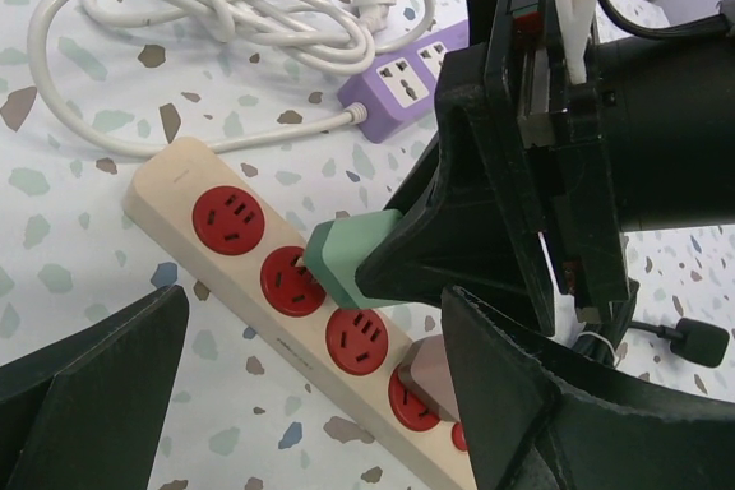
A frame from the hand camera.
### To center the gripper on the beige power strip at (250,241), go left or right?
left

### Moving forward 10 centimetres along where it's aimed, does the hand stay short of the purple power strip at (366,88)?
Yep

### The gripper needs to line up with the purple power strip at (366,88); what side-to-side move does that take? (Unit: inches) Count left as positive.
-1.1

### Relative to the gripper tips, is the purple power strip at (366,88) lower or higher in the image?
Higher

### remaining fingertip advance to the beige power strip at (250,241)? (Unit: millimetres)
75

